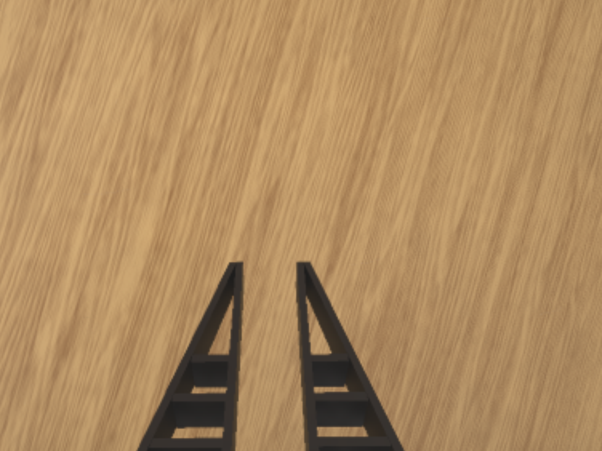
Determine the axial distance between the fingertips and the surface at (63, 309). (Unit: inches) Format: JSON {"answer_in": 3.1}
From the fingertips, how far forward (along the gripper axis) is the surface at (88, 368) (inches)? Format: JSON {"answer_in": 2.6}
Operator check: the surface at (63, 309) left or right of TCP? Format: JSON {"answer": "left"}
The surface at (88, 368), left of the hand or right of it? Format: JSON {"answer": "left"}
